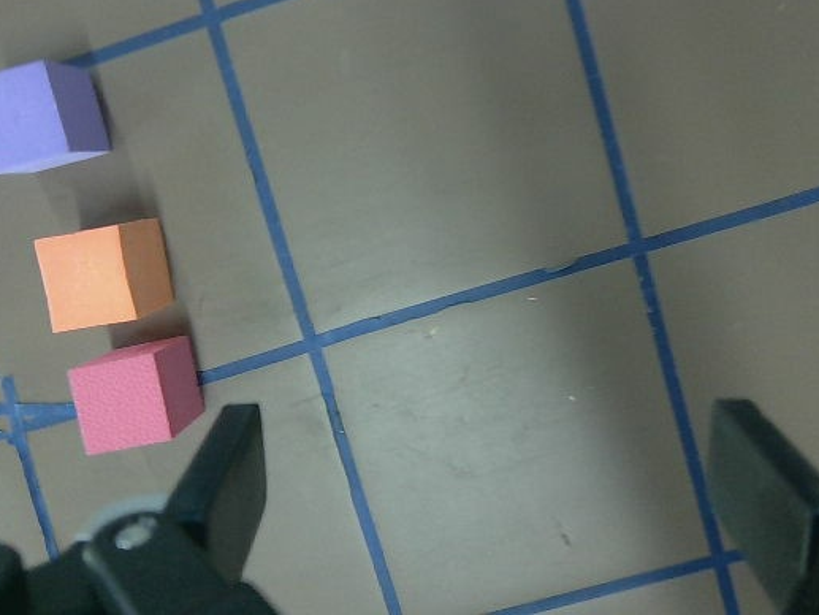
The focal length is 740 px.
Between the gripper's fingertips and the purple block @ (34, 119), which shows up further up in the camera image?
the purple block @ (34, 119)
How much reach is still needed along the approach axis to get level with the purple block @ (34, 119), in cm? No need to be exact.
32
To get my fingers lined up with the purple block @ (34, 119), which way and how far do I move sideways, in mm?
272 to the left
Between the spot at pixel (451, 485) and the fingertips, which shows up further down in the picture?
the spot at pixel (451, 485)
